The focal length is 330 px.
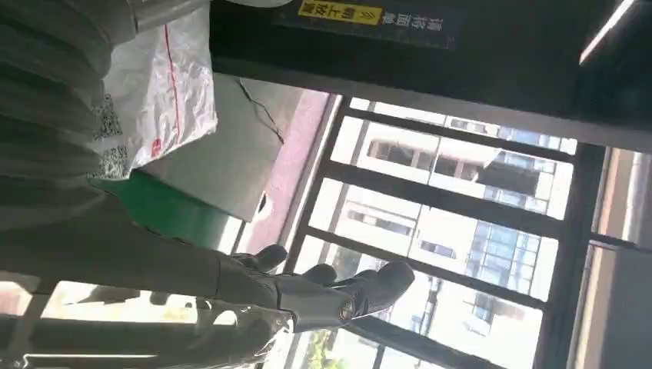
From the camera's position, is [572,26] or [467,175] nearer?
[572,26]

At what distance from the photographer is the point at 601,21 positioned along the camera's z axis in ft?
0.885

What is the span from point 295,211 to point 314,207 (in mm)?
197

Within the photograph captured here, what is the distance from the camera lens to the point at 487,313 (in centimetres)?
246.7

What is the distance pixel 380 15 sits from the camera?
33.2 cm

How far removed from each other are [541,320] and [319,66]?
2.762 meters

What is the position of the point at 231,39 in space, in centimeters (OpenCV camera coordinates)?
(-10.8, -16.7, 37.5)

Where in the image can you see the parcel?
[165,85]

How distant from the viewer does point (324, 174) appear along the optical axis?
10.232 ft

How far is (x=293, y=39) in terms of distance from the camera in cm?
35.4

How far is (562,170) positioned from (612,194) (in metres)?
0.353

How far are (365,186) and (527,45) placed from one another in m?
2.715

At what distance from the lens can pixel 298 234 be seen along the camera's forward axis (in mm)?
2955

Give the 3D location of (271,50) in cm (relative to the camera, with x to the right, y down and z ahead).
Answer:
(-6.0, -14.8, 35.8)

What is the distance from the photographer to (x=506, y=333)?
7.859 ft

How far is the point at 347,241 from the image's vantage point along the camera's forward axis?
2.891 m

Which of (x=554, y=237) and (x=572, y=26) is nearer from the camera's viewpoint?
(x=572, y=26)
